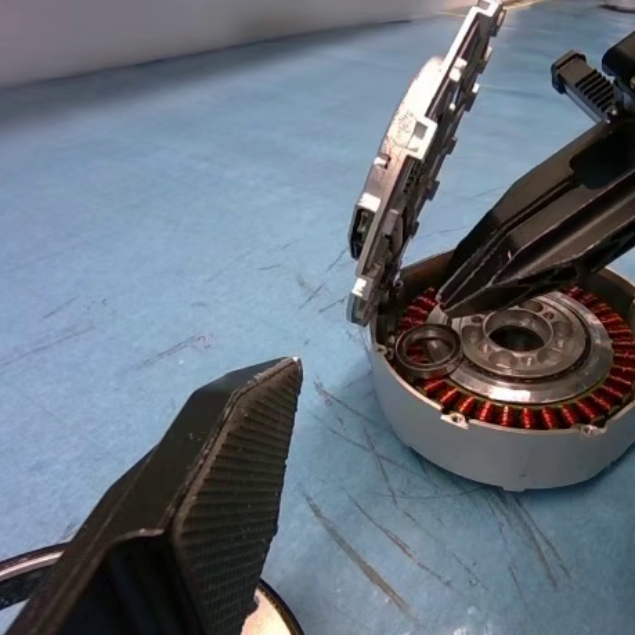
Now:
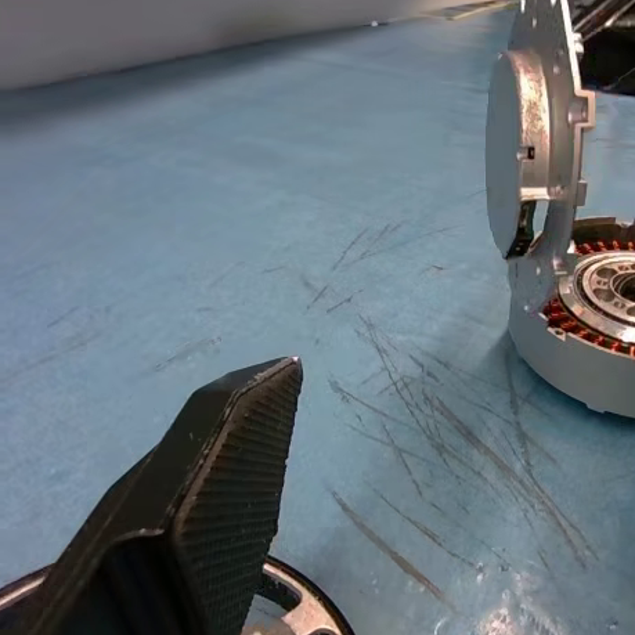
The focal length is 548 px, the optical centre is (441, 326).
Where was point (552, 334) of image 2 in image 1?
moved
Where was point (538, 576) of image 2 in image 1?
[507, 593]
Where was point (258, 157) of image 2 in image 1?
[267, 152]
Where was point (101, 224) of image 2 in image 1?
[107, 216]
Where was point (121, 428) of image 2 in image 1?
[104, 421]
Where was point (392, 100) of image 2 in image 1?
hidden
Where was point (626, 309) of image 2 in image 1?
moved
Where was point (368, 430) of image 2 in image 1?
[349, 434]
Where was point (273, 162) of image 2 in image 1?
[281, 158]
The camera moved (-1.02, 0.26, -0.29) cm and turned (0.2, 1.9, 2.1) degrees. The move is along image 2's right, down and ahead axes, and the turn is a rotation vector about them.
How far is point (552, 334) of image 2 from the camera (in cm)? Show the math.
In image 1: it moved, so can't triangulate
Depth ≈ 17.1 cm
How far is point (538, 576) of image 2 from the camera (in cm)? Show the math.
In image 1: (507, 593)
Lens distortion: small
With the camera's turn undone = (507, 593) rotated by (-0.2, -1.9, -2.1) degrees = (498, 592)
Disparity in x = 498 - 538 = -40 px
Pixels from centre = 498 - 441 = 57 px
Depth = (focal length · move right - pixels from centre · move ahead) / disparity = (548 · (-1.02) - 57 · (-0.29)) / (-40) = (-558.96 - (-16.53)) / (-40) = -542.43 / (-40) = 13.6 cm
